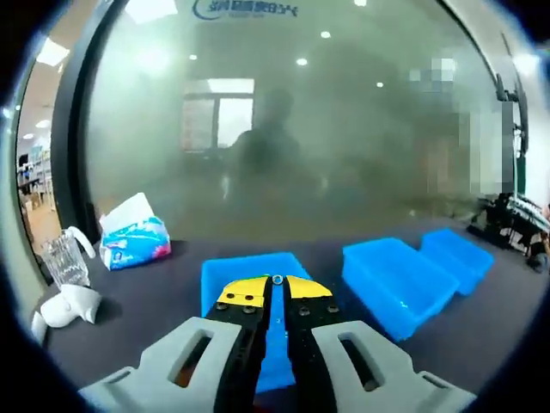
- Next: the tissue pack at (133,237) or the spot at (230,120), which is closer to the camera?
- The tissue pack at (133,237).
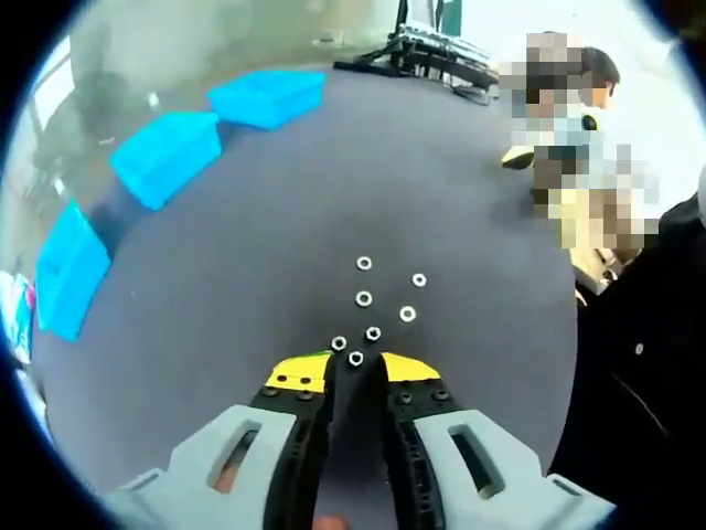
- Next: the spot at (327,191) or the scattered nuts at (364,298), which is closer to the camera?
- The scattered nuts at (364,298).
